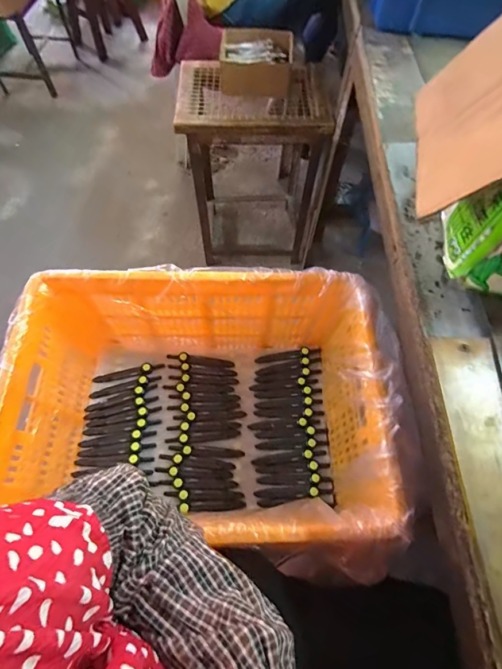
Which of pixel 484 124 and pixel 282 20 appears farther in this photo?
pixel 282 20

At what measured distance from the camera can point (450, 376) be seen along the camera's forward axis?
0.306 meters

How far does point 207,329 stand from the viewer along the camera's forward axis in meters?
0.641

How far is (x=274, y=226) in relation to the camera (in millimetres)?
1283

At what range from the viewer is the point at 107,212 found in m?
1.213

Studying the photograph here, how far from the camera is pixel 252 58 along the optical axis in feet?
2.559

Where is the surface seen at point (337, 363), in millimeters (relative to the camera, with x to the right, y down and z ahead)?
(147, 49, 592)

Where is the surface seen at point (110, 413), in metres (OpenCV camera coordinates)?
(-0.258, 0.145, 0.639)

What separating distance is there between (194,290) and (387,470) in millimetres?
351

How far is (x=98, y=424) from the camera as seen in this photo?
63.1 cm

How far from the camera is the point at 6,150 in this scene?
1442 millimetres

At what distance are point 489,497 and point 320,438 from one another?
389 millimetres

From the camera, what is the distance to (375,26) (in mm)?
590

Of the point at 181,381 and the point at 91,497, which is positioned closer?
the point at 91,497

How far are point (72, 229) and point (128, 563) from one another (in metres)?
1.106

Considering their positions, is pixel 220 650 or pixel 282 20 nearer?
pixel 220 650

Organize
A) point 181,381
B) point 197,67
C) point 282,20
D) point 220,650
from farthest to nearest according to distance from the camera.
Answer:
point 282,20, point 197,67, point 181,381, point 220,650

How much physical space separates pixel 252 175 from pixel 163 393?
107.4 cm

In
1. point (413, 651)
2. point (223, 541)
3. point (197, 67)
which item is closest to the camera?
point (223, 541)

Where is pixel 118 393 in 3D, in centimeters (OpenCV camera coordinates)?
(-24.9, 11.2, 65.3)

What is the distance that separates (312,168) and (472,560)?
0.833m

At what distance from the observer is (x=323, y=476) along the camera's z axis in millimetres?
615

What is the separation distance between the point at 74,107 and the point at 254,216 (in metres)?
0.965
